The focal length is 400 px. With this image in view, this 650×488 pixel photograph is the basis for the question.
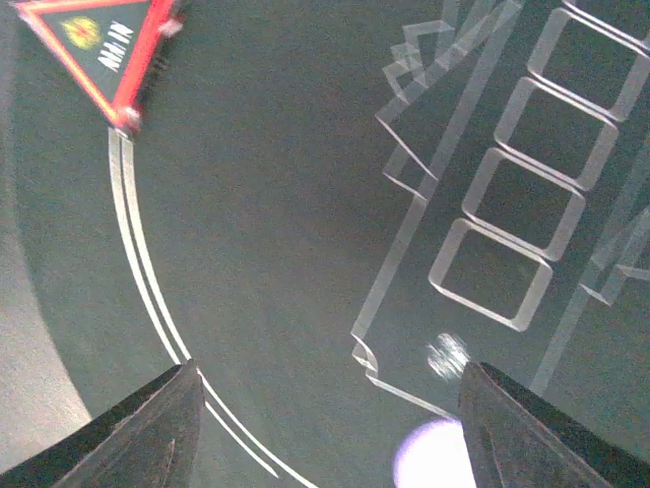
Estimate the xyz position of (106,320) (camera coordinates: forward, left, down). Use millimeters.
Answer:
(174, 95, 33)

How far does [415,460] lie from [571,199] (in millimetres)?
139

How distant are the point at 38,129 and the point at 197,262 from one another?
0.091 metres

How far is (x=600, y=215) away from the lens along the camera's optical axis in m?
0.182

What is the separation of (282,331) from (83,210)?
10.3 cm

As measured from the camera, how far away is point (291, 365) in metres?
0.178

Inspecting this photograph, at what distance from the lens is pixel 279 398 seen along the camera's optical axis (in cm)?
17.8

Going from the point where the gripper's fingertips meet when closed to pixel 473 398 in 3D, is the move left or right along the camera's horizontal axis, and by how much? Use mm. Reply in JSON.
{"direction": "right", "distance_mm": 31}

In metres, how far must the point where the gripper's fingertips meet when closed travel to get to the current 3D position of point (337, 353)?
0.084

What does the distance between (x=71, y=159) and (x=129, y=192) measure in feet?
0.097

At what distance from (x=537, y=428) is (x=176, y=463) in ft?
0.225

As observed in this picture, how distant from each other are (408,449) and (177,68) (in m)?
0.200

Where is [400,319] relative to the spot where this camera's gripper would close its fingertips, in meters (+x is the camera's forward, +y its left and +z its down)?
(0.084, -0.033, 0.000)

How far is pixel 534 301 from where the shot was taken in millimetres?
182

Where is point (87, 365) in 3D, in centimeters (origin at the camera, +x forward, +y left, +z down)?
(17.4, 10.3, 5.3)

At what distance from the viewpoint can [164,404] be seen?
73 mm

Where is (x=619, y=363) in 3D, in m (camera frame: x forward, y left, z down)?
(0.184, -0.139, 0.055)

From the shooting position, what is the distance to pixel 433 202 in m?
0.179

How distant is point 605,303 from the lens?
0.183m

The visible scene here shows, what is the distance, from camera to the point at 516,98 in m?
0.180

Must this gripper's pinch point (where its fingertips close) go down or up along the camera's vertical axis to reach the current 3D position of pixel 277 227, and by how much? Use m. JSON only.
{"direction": "up", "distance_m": 0.041}

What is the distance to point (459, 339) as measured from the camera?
0.180 m
